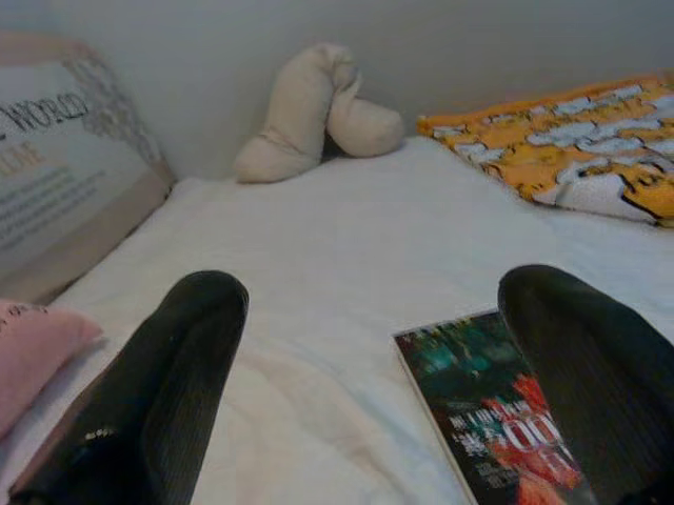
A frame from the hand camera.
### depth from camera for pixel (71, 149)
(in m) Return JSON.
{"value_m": 0.895}

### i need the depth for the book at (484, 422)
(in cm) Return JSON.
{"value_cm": 32.5}

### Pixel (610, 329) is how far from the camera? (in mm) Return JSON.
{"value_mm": 70}

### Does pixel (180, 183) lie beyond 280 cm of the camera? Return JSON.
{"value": false}

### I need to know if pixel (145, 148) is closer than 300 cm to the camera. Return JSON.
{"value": true}

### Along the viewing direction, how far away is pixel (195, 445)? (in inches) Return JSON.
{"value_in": 3.0}

